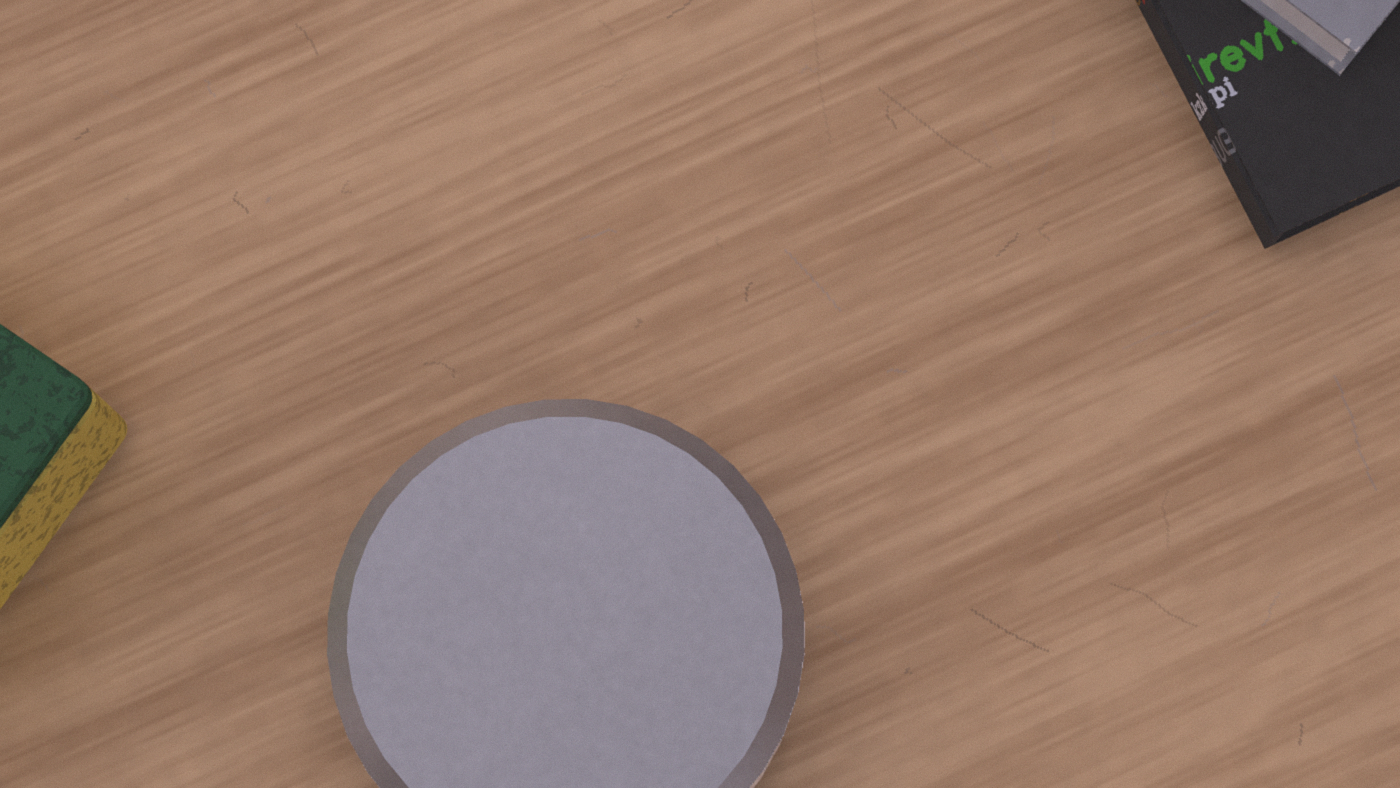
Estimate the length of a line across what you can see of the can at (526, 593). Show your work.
Actual span: about 8.3 cm
Edge pixels: (332, 593), (800, 593)
Span in the image = 800 - 332 = 468 px
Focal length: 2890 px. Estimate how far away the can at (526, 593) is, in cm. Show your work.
Depth = focal length * actual span / span in the image = 2890 * 8.3 / 468 = 51.3 cm
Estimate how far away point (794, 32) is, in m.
0.57
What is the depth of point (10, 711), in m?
0.54
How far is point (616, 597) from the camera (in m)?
0.51
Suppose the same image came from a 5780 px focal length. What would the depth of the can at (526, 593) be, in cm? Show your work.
Depth = focal length * actual span / span in the image = 5780 * 8.3 / 468 = 102.5 cm
